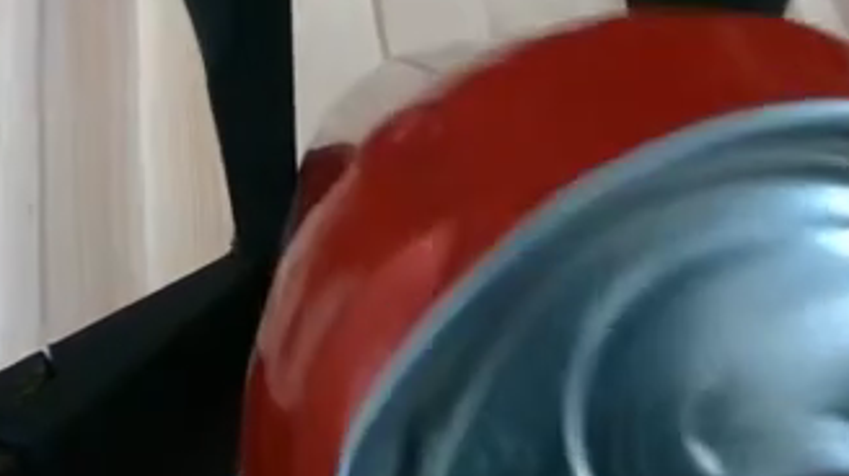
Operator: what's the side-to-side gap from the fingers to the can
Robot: Right 0.4 cm
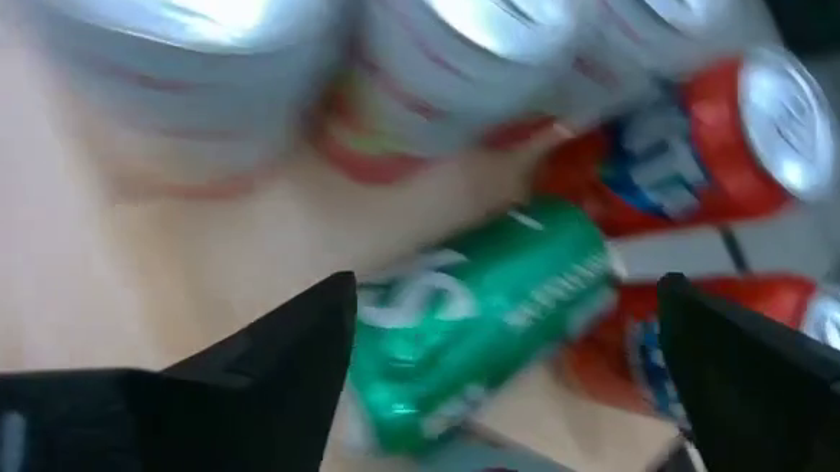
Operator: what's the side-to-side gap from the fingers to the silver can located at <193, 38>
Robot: Left 6.0 cm
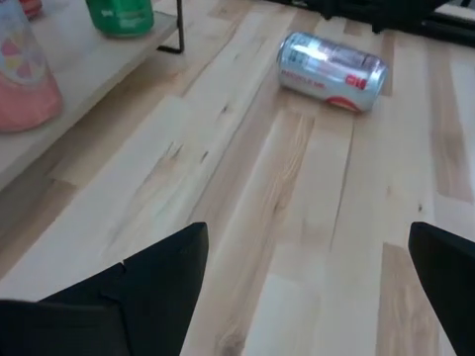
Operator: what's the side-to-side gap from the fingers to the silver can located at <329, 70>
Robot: Right 4.3 cm
